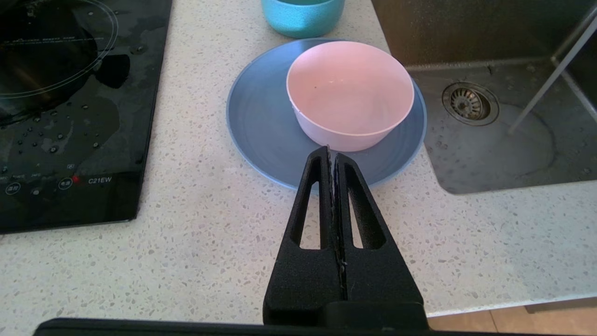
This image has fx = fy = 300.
The estimated depth of the point at 471,269 from the camera is 25.8 cm.
From the camera's viewpoint, the farther of the point at 114,255 and the pink bowl at 350,93 is the pink bowl at 350,93.
By my estimate, the plate at 261,121 is 31.5 cm from the camera.
Of the point at 315,43 and the point at 227,213, the one sitting further away is the point at 315,43.
The distance separating the point at 471,269 and the plate at 261,121 is roughly 23.7 cm.
Given the point at 254,253 and the point at 45,138, the farther one from the lens is the point at 45,138.
The direct distance between the point at 315,43 and the pink bowl at 350,93 works out to 7.8 cm.
Along the camera's viewing axis, the point at 404,73 is 29.5 cm out.
